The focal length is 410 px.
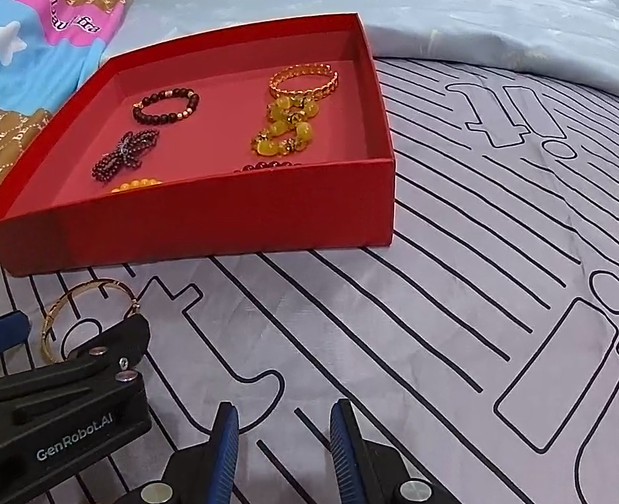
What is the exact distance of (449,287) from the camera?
0.174 metres

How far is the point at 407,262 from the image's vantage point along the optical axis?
0.611ft

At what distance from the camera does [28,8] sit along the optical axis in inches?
14.15

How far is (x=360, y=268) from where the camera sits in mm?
187

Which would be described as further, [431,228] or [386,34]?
[386,34]

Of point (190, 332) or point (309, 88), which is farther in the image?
point (309, 88)

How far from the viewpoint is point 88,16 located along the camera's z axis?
45.7 centimetres

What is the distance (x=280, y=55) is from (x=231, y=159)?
0.494 feet

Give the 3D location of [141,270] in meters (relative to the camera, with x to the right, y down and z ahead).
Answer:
(-0.089, 0.008, 0.206)

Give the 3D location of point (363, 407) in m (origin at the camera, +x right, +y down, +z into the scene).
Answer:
(0.021, 0.057, 0.144)

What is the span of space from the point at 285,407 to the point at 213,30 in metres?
0.328

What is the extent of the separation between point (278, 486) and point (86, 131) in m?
0.322

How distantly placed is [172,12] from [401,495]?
1.816 feet

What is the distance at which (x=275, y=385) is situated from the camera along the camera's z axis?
0.154 meters

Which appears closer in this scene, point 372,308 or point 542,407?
point 542,407

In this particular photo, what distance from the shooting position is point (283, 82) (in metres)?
0.330

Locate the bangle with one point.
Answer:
(96, 283)

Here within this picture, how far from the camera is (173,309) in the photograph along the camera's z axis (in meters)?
0.185
